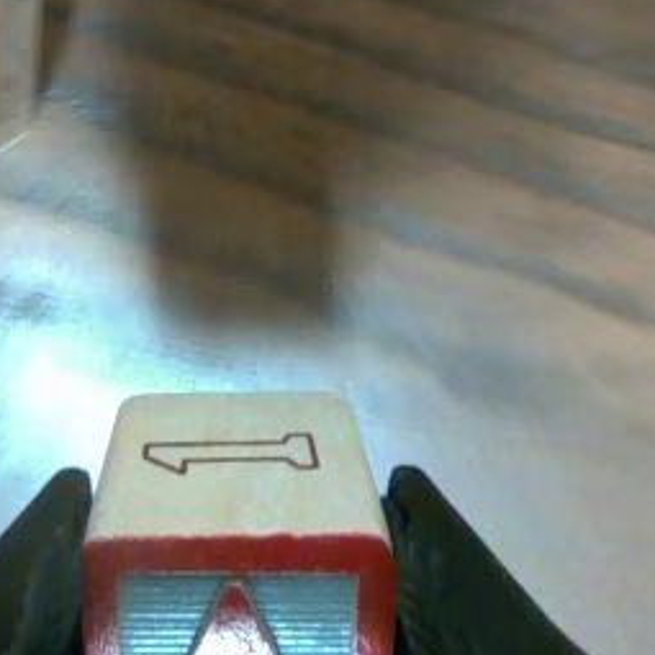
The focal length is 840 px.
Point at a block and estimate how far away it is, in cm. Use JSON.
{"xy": [242, 579], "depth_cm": 7.6}
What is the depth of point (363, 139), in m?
0.13
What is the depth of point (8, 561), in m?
0.07
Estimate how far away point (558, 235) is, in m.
0.13
